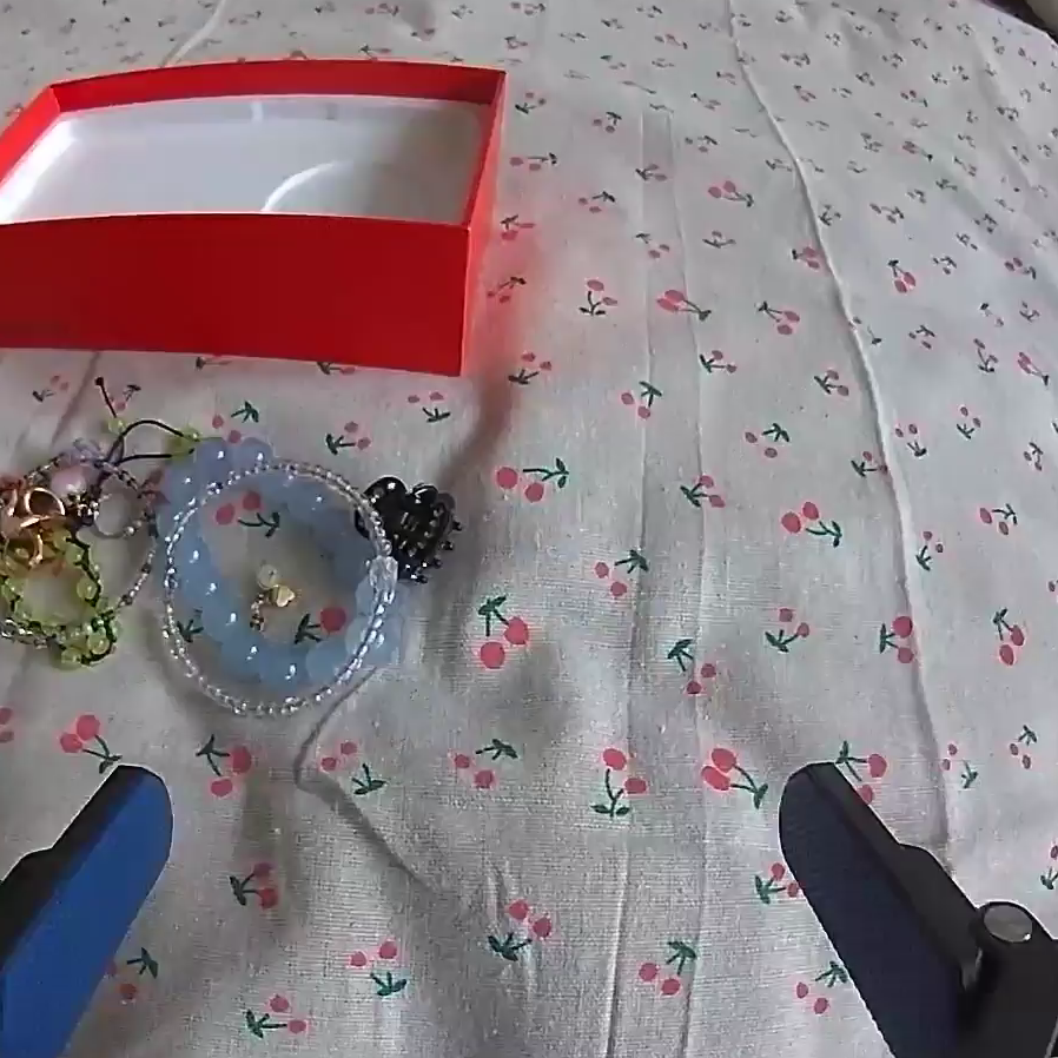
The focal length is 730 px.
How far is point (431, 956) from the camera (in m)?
0.134
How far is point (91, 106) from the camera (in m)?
0.207
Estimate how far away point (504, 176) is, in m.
0.250
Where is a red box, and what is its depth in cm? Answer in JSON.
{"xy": [55, 243], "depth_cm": 16.6}
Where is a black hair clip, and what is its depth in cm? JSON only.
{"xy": [422, 526], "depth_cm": 17.3}
